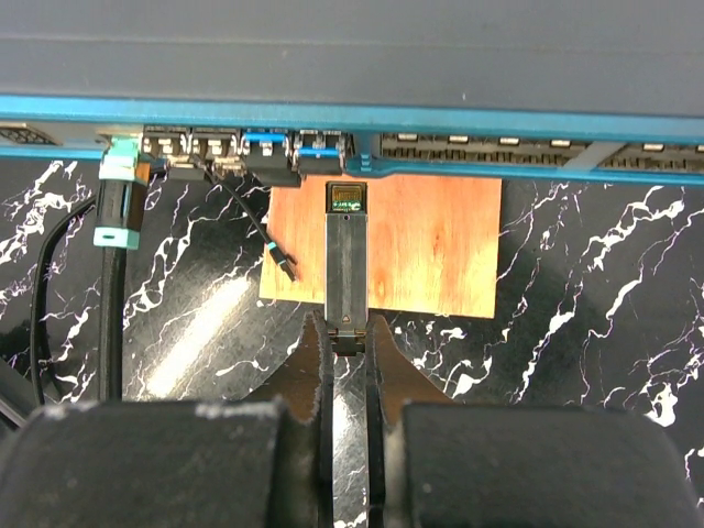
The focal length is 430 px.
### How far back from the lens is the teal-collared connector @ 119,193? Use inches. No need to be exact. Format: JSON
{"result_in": 5}

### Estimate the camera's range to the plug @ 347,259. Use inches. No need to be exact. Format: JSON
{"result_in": 5}

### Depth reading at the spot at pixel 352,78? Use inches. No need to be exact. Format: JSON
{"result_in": 4}

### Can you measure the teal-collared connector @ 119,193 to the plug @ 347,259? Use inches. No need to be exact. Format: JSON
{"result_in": 3}

